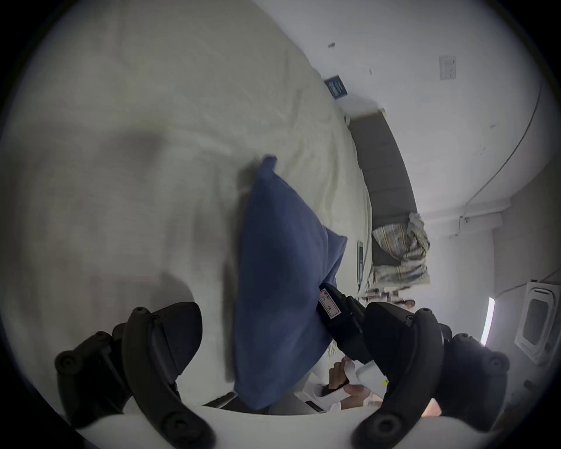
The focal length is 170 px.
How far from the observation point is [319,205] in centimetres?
30.2

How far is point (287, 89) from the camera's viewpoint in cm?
25.6

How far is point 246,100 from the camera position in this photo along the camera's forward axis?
0.526 feet

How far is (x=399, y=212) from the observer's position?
0.72 m

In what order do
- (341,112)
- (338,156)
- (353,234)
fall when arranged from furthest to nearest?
(341,112) > (353,234) > (338,156)

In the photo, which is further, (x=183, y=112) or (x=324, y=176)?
(x=324, y=176)

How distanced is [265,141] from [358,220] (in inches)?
21.46

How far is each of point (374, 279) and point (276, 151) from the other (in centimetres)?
78.9

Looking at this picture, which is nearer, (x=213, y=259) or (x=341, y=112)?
(x=213, y=259)

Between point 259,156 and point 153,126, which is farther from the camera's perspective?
point 259,156

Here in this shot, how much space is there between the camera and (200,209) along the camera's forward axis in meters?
0.11

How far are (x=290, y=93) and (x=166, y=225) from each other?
0.33m

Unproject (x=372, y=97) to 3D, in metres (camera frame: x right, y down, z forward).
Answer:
(0.654, -0.917, 0.843)

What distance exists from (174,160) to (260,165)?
3.63 inches

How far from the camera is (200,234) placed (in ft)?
0.37

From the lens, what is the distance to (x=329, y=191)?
0.35 meters

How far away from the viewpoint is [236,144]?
146 millimetres

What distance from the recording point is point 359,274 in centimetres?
57.7

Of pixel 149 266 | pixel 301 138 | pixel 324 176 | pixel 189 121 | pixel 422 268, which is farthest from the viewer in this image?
pixel 422 268

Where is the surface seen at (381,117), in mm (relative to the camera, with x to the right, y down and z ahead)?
(706, -756, 874)

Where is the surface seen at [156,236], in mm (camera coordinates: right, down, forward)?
(-77, 7, 85)

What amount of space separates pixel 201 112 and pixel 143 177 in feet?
0.26

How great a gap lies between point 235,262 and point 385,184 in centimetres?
94.2
